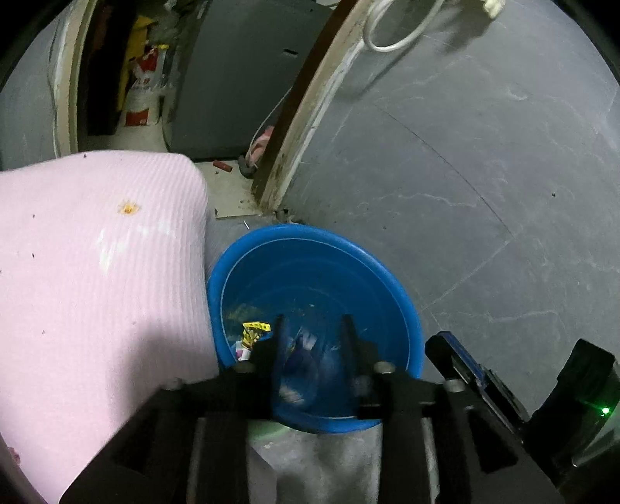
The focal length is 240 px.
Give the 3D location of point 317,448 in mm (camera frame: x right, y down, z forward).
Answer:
(14, 449, 439)

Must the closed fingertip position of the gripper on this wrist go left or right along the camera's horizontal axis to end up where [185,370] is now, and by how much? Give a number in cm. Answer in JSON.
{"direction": "left", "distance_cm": 5.6}

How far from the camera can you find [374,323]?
1.109 ft

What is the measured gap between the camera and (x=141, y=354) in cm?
7.1

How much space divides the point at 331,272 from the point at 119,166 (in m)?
0.306

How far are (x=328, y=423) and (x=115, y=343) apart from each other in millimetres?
172

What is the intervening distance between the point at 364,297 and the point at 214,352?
0.273 m

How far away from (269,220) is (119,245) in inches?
33.05

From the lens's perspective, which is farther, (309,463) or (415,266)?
(415,266)

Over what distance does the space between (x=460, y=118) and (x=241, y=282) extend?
22.54 inches

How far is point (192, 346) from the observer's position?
0.310 ft

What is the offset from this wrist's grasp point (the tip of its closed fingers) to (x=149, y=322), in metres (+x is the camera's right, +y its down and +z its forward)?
(-0.068, -0.009, -0.050)

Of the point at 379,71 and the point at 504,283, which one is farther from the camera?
the point at 379,71

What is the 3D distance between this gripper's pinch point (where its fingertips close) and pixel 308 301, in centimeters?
27.5

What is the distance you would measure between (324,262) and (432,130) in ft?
1.443

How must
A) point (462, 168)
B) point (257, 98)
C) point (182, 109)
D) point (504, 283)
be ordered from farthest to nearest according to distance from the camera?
point (257, 98), point (182, 109), point (462, 168), point (504, 283)

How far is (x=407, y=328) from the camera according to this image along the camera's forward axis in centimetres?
28.4

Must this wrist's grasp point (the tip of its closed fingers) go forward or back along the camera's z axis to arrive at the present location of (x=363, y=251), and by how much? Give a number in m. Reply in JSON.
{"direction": "forward", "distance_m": 0.203}

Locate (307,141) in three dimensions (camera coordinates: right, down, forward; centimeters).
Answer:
(-1.4, -38.3, 69.7)

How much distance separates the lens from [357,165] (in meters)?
0.678

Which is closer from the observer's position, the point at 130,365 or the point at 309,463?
the point at 130,365

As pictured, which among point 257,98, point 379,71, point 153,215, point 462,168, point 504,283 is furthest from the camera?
point 257,98

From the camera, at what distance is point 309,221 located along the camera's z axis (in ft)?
2.955

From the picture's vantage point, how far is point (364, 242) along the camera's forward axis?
71.0cm

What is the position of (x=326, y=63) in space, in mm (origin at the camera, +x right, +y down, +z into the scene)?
(43, -566, 505)

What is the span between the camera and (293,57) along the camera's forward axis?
2.319ft

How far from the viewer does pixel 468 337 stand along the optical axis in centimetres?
47.3
